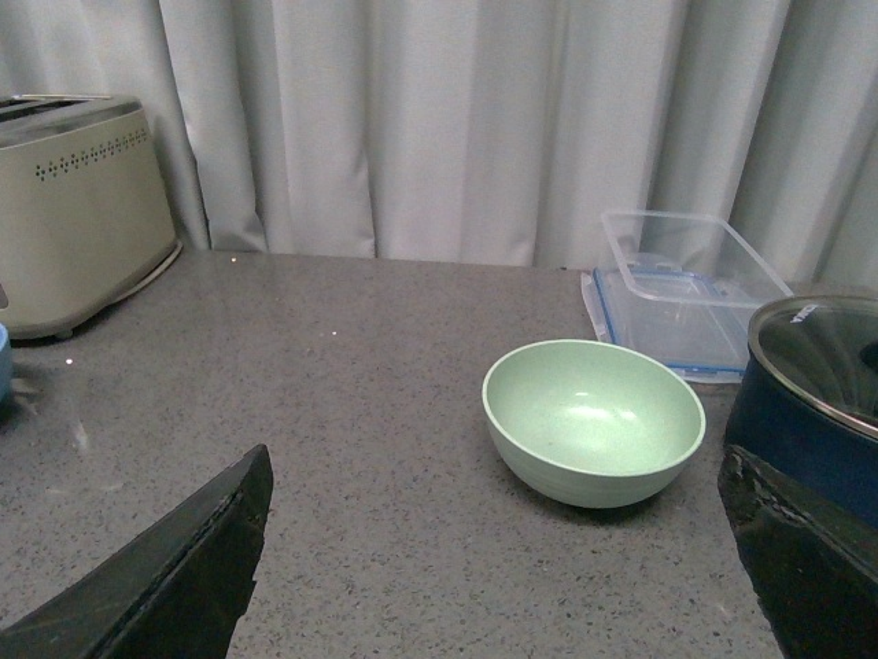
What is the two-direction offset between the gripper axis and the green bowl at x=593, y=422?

In the tool frame, pointing the fingers straight at the green bowl at x=593, y=422 calls for a shift of 103 millimeters to the right and 183 millimeters down.

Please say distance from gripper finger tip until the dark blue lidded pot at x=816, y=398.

The distance separating the dark blue lidded pot at x=816, y=398 from the fingertips is 270 millimeters.

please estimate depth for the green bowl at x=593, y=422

Along the camera's viewing axis, the green bowl at x=593, y=422 is 397 millimeters out.

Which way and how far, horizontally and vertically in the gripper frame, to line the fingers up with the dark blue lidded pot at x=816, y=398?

To center the dark blue lidded pot at x=816, y=398 on the tool axis, the gripper moves 193 millimeters to the right and 104 millimeters down.

